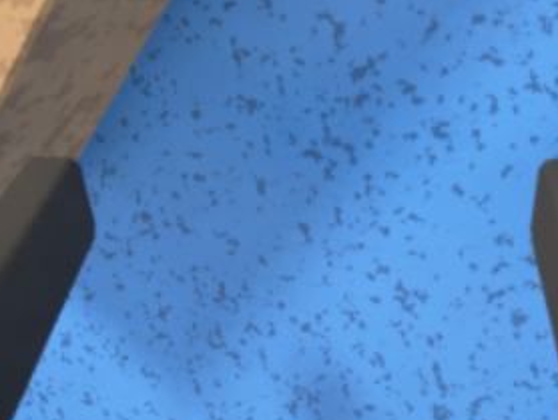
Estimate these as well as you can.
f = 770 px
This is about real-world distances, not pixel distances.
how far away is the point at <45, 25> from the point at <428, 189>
~2.4 inches
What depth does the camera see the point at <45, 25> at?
~4.2 inches
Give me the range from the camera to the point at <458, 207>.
~4.8 inches
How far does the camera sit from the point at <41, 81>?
~4.7 inches
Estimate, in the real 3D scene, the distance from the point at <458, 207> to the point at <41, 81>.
~2.6 inches
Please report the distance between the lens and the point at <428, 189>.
~4.8 inches
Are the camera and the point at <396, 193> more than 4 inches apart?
yep
